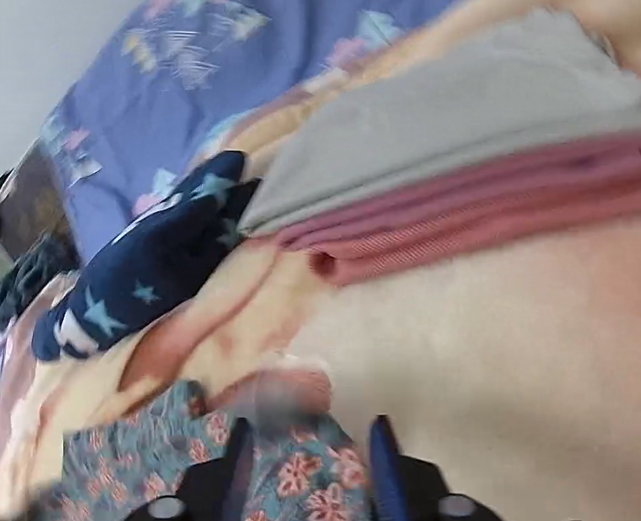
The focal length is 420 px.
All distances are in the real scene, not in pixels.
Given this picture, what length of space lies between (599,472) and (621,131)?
0.12 metres

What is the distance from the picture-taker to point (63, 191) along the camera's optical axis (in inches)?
39.52

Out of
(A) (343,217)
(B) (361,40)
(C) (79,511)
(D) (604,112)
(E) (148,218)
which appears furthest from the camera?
(B) (361,40)

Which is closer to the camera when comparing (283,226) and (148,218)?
(283,226)

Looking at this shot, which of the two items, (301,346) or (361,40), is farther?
(361,40)

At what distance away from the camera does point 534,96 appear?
0.16m

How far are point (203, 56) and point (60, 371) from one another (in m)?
0.71

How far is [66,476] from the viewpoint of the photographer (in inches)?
10.93

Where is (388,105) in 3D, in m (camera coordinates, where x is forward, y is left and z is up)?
(0.237, -0.041, 0.096)

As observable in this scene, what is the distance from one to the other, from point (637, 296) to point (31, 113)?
4.865 ft

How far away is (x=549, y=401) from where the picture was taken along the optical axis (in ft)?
0.38

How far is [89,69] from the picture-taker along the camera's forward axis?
2.923 feet

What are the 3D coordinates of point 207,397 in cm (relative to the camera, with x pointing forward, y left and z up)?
(23.0, 6.8, -8.1)

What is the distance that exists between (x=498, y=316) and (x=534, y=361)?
26 millimetres

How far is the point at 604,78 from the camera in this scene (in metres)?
0.14

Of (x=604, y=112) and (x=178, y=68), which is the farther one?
(x=178, y=68)

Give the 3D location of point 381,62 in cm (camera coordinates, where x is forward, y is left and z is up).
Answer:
(48.2, -7.7, 25.7)

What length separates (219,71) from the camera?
0.83m

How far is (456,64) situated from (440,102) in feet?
0.22

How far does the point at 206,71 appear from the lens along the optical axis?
0.83 meters

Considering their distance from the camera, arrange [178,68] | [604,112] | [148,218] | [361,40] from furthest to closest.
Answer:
[178,68], [361,40], [148,218], [604,112]

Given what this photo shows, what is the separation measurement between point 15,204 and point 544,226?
4.797ft

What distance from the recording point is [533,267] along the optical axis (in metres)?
0.15
